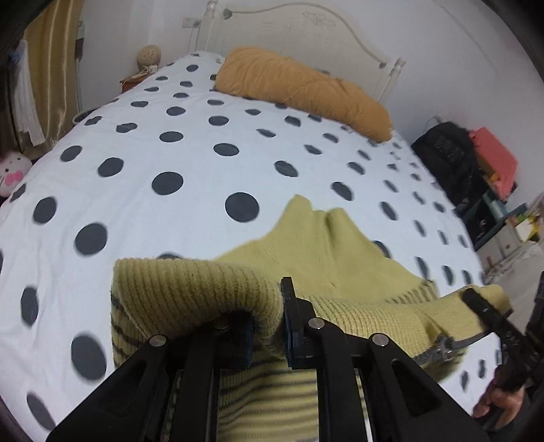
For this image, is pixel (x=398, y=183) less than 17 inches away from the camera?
No
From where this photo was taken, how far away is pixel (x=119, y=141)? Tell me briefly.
14.2 inches, roughly.
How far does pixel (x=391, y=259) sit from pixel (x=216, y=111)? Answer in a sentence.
The distance is about 24.9 inches.
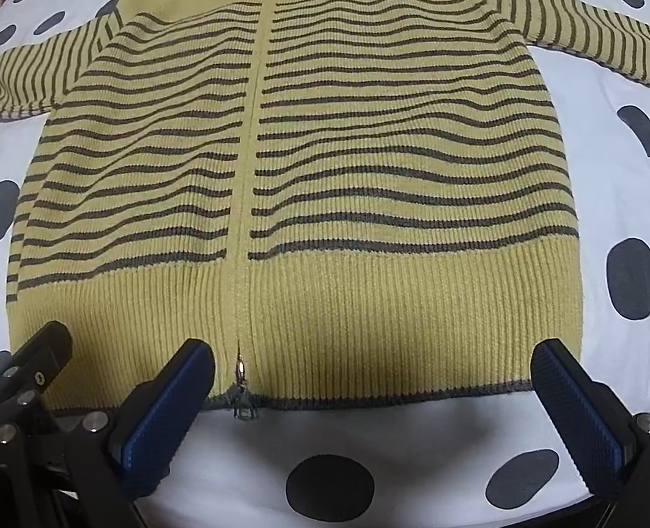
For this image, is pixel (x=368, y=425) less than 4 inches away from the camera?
No
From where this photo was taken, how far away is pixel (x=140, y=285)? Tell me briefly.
9.1 inches, roughly.
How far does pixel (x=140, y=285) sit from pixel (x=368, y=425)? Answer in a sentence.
The distance is about 6.8 inches.
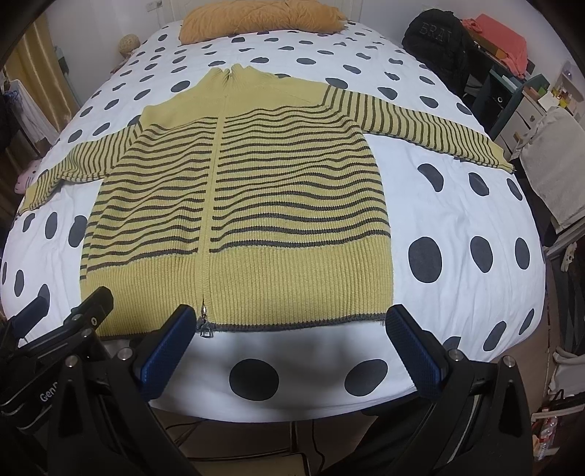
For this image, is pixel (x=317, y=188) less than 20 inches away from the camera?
Yes
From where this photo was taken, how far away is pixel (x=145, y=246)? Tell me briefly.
9.9 inches, roughly.
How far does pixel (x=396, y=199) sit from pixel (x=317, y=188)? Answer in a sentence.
The distance is about 4.9 inches.
